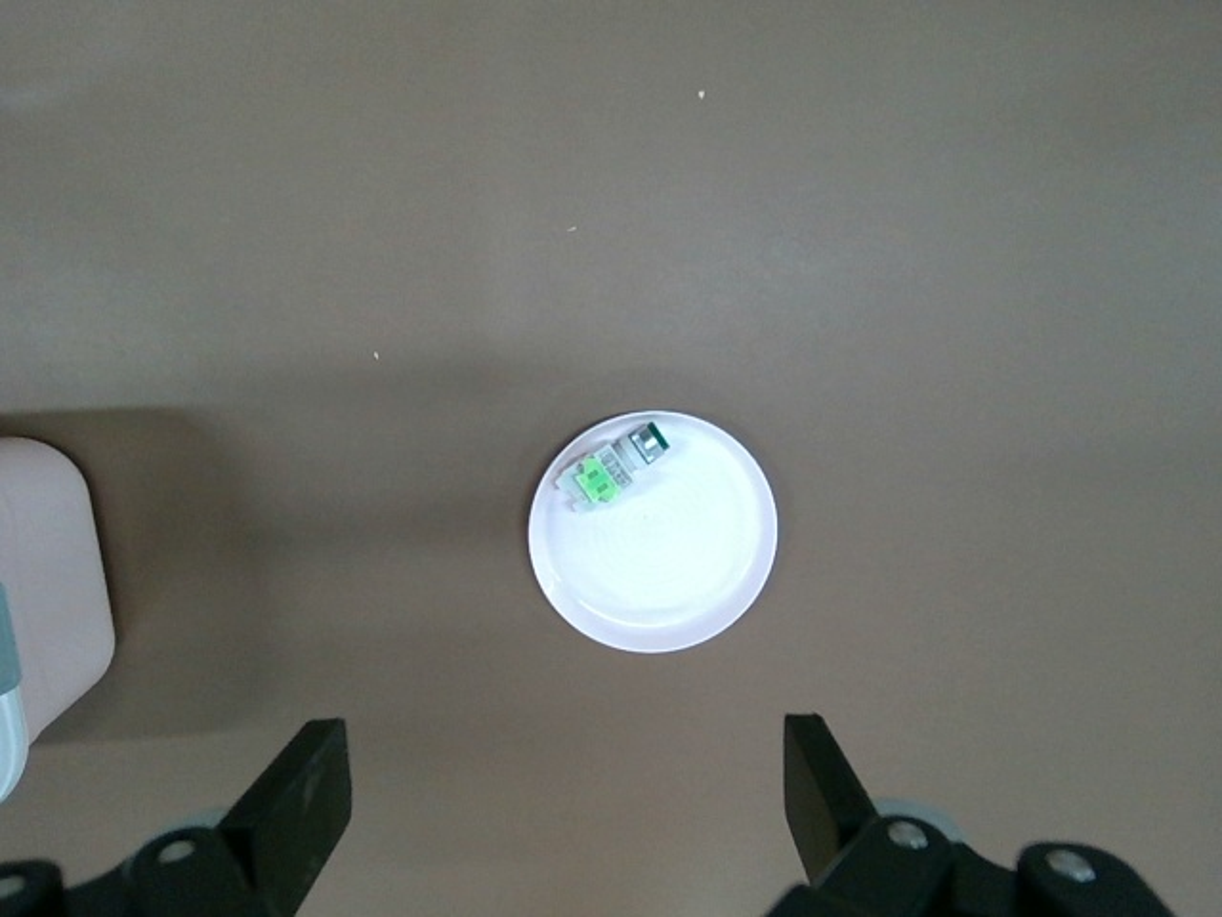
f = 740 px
Query: Quick check: width of the plate located at <655, 572>? Tell me briefly.
Result: Side to side, the width of the plate located at <655, 572> is about 18 cm.
Query: What's the range from the camera to the plate located at <655, 572>? Tell me briefly.
Result: Measured from the camera, the plate located at <655, 572> is 57 cm away.
